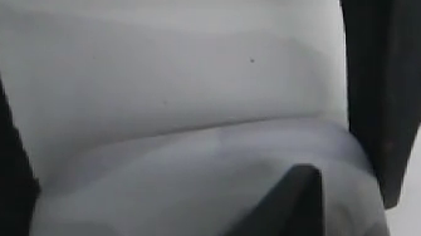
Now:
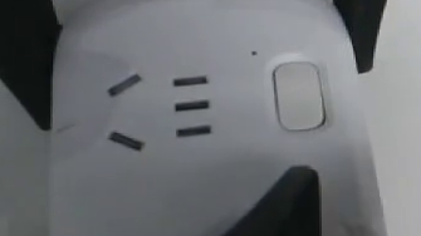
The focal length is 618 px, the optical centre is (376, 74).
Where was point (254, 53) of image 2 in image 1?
hidden
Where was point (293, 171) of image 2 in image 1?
on the gripper
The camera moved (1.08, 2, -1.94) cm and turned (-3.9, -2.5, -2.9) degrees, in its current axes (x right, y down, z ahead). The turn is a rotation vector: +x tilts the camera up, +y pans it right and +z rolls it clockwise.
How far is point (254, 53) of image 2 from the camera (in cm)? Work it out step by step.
In image 1: hidden, so can't triangulate
Depth by eye ≈ 15.0 cm
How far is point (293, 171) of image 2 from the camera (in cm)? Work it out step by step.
In image 1: it moves with the camera, so can't triangulate
Depth by eye ≈ 11.3 cm
